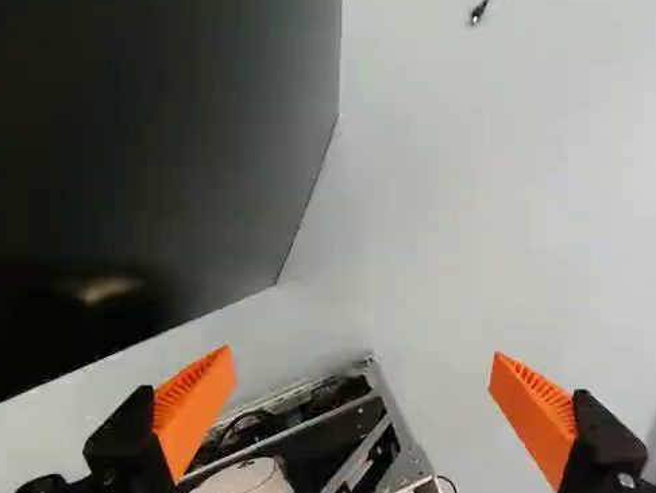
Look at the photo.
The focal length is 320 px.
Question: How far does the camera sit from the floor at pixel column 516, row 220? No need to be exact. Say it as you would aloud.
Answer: Eight hundred sixty-four millimetres

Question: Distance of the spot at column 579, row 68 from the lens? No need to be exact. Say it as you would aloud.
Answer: Eight hundred eighty-six millimetres

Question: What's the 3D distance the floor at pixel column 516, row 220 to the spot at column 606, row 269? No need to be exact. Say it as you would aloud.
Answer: Three hundred fifteen millimetres

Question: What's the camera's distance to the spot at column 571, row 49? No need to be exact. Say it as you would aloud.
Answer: Eight hundred eighty-nine millimetres

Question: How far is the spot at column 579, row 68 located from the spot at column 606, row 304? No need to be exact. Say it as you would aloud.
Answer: Six hundred seventy-two millimetres

